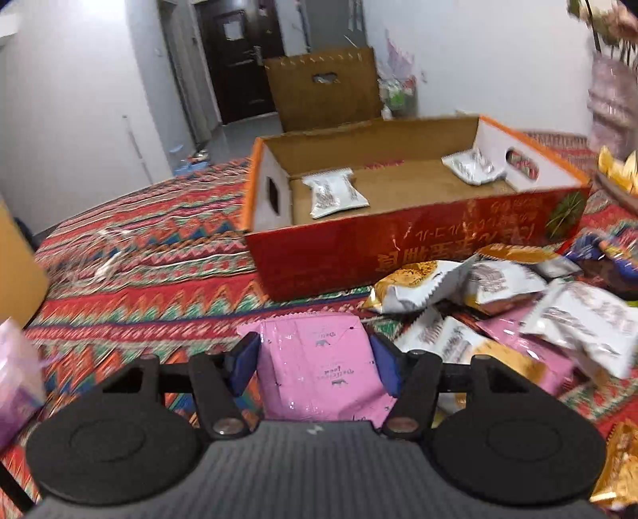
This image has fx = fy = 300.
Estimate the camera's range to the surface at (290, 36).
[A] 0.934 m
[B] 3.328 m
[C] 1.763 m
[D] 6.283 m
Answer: B
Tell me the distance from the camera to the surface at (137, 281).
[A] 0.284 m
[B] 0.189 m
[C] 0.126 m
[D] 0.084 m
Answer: A
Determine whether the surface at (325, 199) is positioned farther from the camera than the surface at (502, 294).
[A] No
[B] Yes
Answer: B
